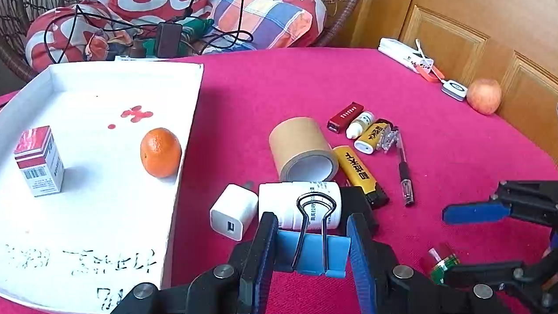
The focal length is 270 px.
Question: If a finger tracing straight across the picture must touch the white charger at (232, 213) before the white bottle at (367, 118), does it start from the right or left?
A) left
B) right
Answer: A) left

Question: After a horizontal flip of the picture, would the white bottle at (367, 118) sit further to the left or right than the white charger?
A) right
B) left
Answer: B) left

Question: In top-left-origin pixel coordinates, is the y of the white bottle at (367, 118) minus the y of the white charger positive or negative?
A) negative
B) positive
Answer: A) negative

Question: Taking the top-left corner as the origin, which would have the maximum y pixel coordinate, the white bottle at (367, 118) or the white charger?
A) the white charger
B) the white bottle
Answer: A) the white charger

